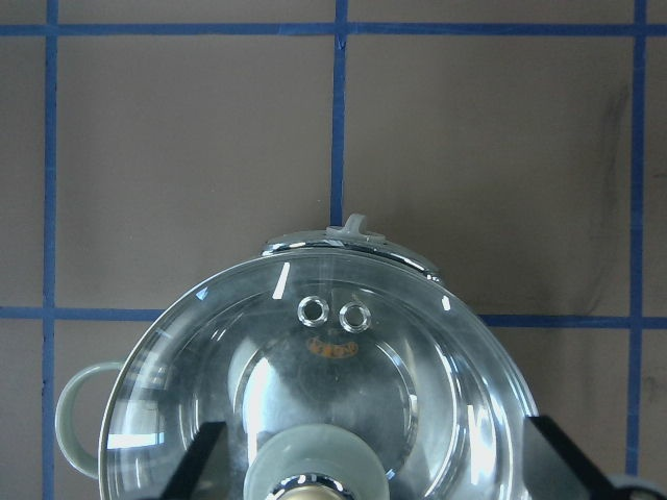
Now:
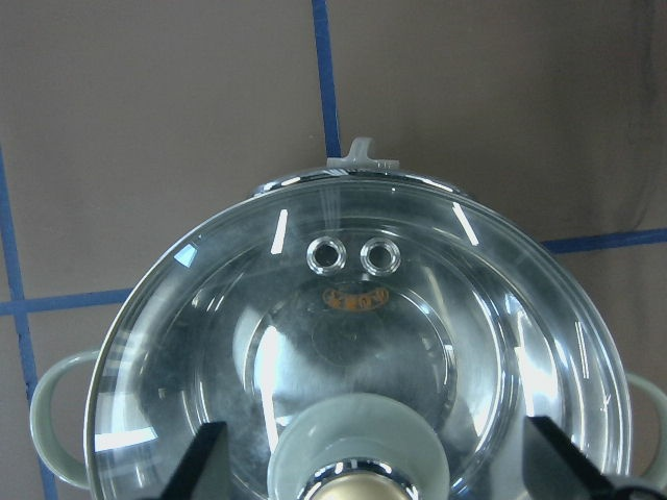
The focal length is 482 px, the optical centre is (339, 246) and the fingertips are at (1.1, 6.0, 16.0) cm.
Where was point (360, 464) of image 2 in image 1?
[318, 479]
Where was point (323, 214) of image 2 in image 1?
[316, 275]
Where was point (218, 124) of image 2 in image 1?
[241, 180]
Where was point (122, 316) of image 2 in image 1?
[146, 337]
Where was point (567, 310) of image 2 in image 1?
[504, 379]
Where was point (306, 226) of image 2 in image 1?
[302, 283]
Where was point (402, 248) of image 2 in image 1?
[378, 310]
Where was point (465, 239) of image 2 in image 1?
[425, 310]
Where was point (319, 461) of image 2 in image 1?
[287, 473]
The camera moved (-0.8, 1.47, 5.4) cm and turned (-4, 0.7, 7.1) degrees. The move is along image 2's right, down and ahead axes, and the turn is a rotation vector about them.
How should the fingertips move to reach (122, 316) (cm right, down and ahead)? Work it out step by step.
Same point in image 1: (146, 337)
Lens distortion: small
Corrected for the turn = (146, 337) rotated by (4, -0.7, -7.1) degrees = (152, 326)
Shift in x = 152 − 122 = 30 px
Pixels from centre = 152 − 339 = -187 px
Depth = (focal length × move right − pixels from centre × move ahead) / shift = (482 × (-0.8) − (-187) × 5.4) / 30 = (-385.6 − (-1009.8)) / 30 = 624.2 / 30 = 20.8 cm
Right of the camera = (x − centre x) × depth / focal length = (122 − 339) × 20.8 / 482 = -9.4 cm
Down from the camera = (y − centre y) × depth / focal length = (316 − 246) × 20.8 / 482 = 3.0 cm
Offset = (right, down, depth) − fingertips = (-9.4, 3.0, 20.8) − (1.1, 6.0, 16.0) = (-10.5, -3.0, 4.8) cm
Would closing now pinch that exact spot? no
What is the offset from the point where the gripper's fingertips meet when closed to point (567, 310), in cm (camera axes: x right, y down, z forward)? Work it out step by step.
Same point in image 1: (504, 379)
Lens distortion: small
Corrected for the turn = (504, 379) rotated by (4, -0.7, -7.1) degrees = (508, 323)
Shift in x = 508 − 567 = -59 px
Pixels from centre = 508 − 339 = 169 px
Depth = (focal length × move right − pixels from centre × move ahead) / shift = (482 × (-0.8) − 169 × 5.4) / (-59) = (-385.6 − 912.6) / (-59) = -1298.2 / (-59) = 22.0 cm
Right of the camera = (x − centre x) × depth / focal length = (567 − 339) × 22.0 / 482 = 10.4 cm
Down from the camera = (y − centre y) × depth / focal length = (310 − 246) × 22.0 / 482 = 2.9 cm
Offset = (right, down, depth) − fingertips = (10.4, 2.9, 22.0) − (1.1, 6.0, 16.0) = (9.3, -3.1, 6.0) cm
Would closing now pinch that exact spot? no
